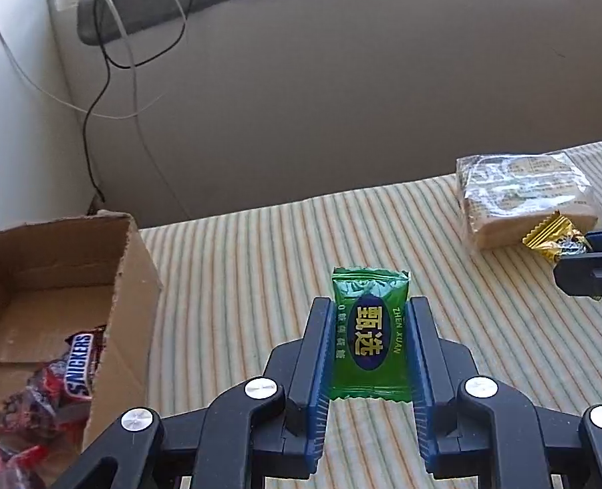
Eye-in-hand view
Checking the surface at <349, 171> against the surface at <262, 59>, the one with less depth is the surface at <262, 59>.
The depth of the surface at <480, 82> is 647 mm.
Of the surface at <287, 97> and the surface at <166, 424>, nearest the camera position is the surface at <166, 424>.
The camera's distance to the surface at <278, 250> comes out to 318 mm.
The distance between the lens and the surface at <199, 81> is 579 mm.
